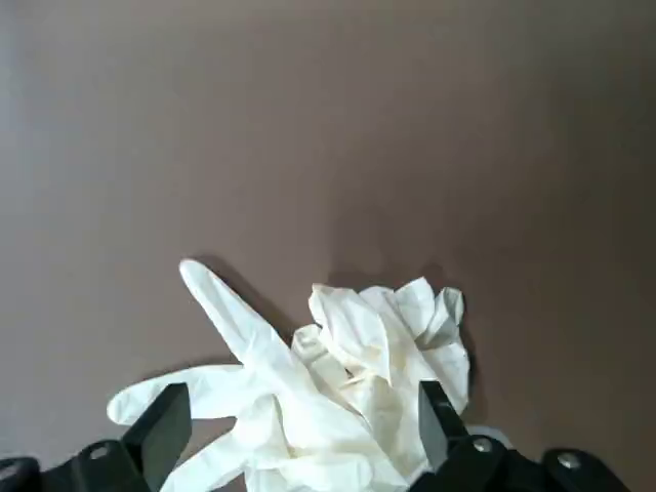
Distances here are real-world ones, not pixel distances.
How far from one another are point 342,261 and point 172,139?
0.427 feet

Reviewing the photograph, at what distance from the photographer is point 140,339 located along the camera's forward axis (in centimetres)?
23.1

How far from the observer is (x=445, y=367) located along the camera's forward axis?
23.3cm

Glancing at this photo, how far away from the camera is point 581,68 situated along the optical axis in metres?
0.274

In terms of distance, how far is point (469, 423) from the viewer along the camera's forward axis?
0.796 ft

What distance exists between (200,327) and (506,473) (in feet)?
0.614

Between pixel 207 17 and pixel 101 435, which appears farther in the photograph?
pixel 207 17

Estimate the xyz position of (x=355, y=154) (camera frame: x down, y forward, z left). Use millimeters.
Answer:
(-60, 254, -17)

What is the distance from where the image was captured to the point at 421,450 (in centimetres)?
21.6

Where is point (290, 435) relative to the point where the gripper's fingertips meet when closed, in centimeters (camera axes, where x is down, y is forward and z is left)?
(5.0, 6.4, 1.3)

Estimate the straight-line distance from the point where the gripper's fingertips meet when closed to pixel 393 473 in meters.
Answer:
0.085

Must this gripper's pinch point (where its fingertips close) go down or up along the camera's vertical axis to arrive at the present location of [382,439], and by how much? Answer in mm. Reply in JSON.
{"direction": "down", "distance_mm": 46}

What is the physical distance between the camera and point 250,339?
230mm

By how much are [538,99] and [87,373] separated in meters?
0.334

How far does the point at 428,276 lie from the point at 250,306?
0.112 metres

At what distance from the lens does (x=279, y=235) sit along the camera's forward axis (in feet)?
0.803

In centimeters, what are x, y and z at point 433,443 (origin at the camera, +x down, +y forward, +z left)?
(5.9, 11.8, -3.1)

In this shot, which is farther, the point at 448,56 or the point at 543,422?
the point at 448,56

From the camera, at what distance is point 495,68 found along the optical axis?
0.882 feet

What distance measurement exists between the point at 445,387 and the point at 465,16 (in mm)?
246

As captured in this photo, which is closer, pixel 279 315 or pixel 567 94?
pixel 279 315

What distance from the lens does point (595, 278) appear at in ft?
0.847

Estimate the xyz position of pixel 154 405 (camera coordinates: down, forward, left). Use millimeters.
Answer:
(50, 124, 55)

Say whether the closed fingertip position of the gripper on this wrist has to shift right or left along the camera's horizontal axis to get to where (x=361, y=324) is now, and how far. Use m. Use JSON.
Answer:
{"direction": "right", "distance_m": 0.027}

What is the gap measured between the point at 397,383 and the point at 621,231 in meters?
0.185
